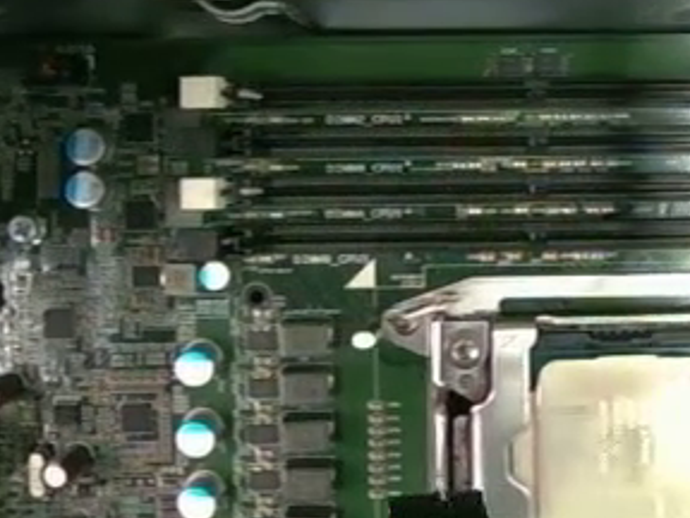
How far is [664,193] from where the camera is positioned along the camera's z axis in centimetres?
20.5

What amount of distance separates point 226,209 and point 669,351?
0.10m

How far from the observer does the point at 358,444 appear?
8.37 inches

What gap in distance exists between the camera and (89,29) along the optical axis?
0.20m

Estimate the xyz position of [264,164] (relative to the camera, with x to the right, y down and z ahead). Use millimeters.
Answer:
(-17, -20, 203)

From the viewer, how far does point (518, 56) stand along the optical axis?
7.97 inches

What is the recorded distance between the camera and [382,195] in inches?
8.11

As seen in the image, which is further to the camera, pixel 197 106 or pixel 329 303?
pixel 329 303

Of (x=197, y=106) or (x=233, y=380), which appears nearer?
(x=197, y=106)

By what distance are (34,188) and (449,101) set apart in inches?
3.61

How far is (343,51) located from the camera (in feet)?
0.67

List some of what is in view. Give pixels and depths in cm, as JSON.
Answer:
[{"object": "silvery cover", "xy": [477, 408], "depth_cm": 20.5}, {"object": "cpu", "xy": [628, 456], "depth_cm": 20.4}]

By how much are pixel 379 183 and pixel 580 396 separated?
62 millimetres

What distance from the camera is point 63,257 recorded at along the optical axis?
0.21 meters

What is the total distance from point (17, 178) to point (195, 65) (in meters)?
0.04

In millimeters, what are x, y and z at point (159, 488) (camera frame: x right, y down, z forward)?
(-40, 49, 214)

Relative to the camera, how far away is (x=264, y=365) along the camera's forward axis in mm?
210
